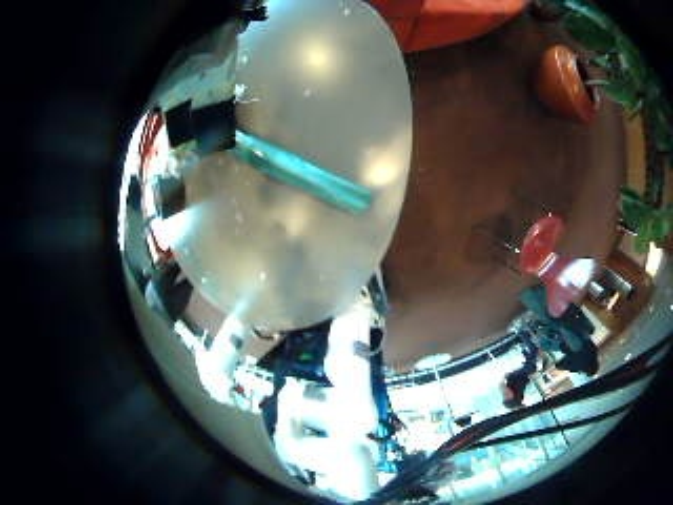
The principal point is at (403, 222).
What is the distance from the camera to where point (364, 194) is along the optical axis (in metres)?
0.221

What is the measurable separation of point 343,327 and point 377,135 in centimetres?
39.1

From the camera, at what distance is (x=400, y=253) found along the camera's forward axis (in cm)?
114.0

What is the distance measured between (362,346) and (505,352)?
332.5 centimetres

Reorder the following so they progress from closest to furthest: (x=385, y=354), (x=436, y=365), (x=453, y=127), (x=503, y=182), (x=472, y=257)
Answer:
(x=453, y=127)
(x=503, y=182)
(x=472, y=257)
(x=385, y=354)
(x=436, y=365)

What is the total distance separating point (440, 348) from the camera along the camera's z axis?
1.843 metres

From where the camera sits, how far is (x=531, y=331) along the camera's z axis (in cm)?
196.6

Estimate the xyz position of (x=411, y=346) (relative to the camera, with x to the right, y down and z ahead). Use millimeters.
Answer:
(91, 1571, 1681)

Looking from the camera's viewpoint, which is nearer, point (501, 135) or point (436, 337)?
point (501, 135)

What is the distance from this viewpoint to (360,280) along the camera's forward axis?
0.929 ft

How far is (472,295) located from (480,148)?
138.8 cm

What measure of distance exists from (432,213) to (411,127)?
88.5 cm

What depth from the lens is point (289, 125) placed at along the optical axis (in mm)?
171

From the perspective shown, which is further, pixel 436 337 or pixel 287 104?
pixel 436 337

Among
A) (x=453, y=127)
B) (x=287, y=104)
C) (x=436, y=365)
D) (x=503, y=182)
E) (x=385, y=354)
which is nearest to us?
(x=287, y=104)

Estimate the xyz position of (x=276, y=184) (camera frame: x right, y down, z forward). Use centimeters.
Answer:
(-19.7, -5.9, 19.8)

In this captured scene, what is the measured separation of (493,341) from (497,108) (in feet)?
11.205

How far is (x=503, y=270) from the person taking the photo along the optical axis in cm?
142.9

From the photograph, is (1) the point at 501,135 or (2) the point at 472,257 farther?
(2) the point at 472,257

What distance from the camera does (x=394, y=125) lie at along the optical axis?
0.199m

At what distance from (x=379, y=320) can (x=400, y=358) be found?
2.127 m

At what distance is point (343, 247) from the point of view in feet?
0.830

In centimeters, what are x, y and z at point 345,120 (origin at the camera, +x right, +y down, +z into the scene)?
(-8.0, -13.9, 18.6)
